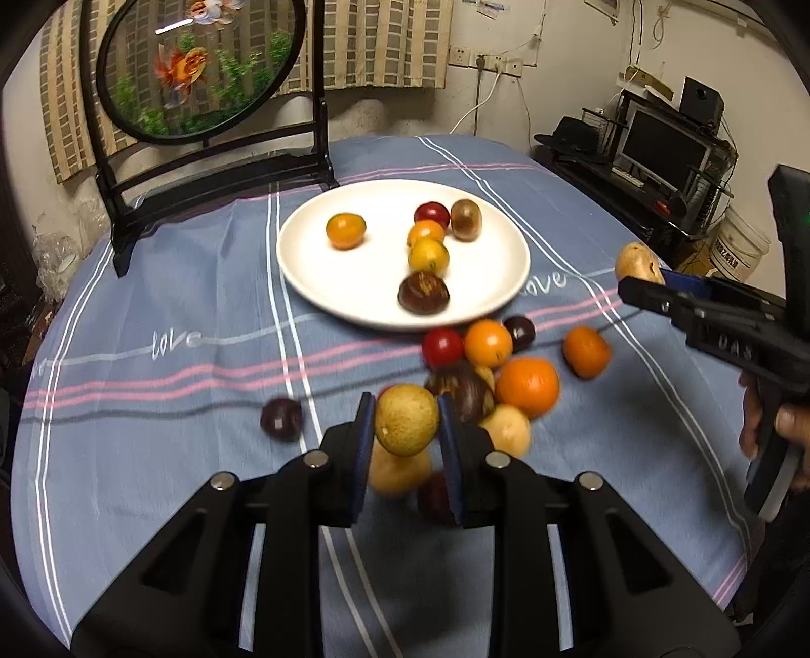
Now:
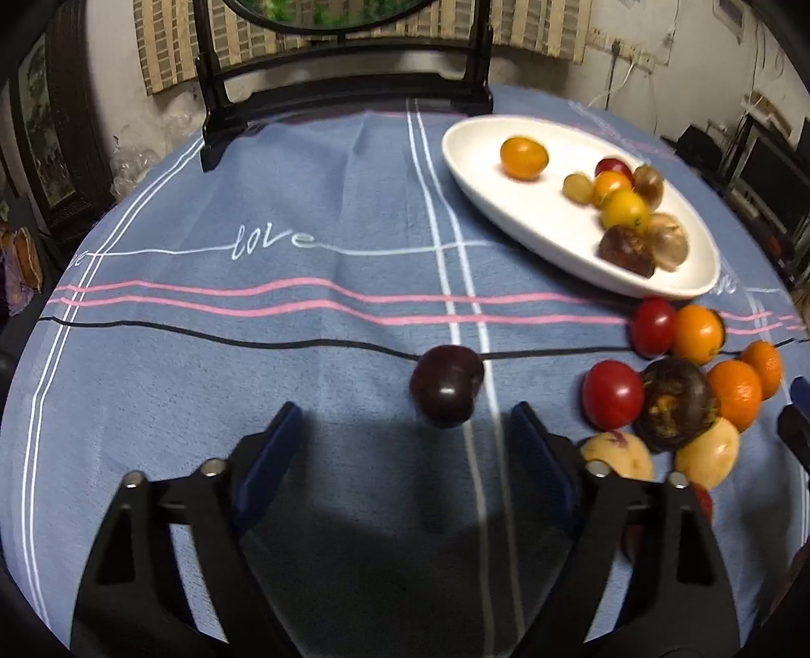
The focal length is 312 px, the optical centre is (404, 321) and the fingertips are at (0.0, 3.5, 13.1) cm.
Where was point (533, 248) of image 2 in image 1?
[337, 315]
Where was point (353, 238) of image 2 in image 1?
[226, 328]
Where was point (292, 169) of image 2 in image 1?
[182, 274]
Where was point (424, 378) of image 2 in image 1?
[266, 419]
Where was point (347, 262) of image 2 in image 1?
[223, 349]
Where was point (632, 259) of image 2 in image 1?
[421, 301]
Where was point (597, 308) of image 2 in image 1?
[395, 344]
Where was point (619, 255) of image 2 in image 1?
[408, 301]
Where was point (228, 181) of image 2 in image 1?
[138, 289]
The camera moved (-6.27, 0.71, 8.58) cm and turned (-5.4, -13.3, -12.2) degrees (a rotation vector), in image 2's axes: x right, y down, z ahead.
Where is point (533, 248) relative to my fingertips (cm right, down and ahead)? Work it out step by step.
Match in image 1: (337, 315)
Lens distortion: too large to triangulate
Estimated depth ≈ 15.7 cm
Right of the camera ≈ 7.0 cm
Down from the camera ≈ -4.0 cm
From the fingertips = (right, down, depth) - fingertips = (7.0, -4.0, 15.7) - (0.0, 3.5, 13.1) = (7.0, -7.5, 2.6) cm
Would the fingertips close on that exact spot? no
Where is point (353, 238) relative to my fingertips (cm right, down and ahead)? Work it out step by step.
Match in image 1: (226, 328)
Lens distortion: too large to triangulate
Estimated depth ≈ 18.6 cm
Right of the camera ≈ -3.1 cm
Down from the camera ≈ -5.1 cm
From the fingertips = (right, down, depth) - fingertips = (-3.1, -5.1, 18.6) - (0.0, 3.5, 13.1) = (-3.1, -8.6, 5.5) cm
Would the fingertips close on that exact spot? no
